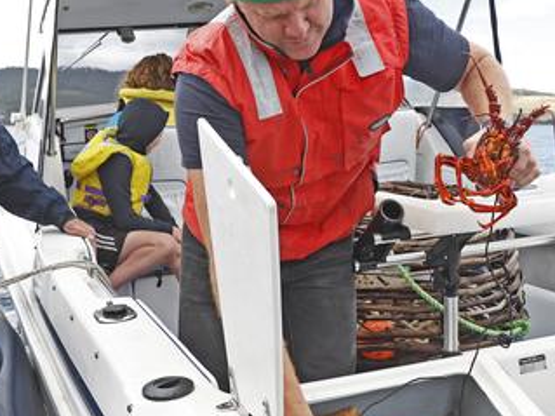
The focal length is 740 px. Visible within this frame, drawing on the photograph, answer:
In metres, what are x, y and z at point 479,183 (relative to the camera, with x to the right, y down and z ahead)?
(0.46, -0.06, 1.80)

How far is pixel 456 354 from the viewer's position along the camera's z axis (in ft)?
6.43

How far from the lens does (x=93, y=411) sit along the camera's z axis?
80.9 inches

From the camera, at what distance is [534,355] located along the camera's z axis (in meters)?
2.04

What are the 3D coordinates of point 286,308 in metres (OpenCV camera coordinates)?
(0.02, 0.27, 2.04)

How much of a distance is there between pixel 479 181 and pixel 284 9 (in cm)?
63

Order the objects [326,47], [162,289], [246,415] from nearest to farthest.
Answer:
[246,415] < [326,47] < [162,289]

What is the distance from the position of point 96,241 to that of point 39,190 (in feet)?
1.09

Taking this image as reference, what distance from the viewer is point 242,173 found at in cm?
117

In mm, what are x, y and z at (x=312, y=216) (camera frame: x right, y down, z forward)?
(86, 21, 1925)

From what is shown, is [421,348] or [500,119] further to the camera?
[421,348]

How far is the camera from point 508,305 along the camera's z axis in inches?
98.8

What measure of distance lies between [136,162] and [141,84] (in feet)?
1.66

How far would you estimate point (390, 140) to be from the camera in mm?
4133

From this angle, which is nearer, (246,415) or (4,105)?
(246,415)

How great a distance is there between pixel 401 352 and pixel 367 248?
599 mm

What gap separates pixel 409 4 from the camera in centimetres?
191

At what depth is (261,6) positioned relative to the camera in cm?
153

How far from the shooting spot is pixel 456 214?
178cm

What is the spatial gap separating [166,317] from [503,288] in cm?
156

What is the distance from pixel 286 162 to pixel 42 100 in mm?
2006

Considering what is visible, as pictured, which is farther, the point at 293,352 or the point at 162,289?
the point at 162,289

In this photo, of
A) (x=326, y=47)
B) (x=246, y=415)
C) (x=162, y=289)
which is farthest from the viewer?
(x=162, y=289)
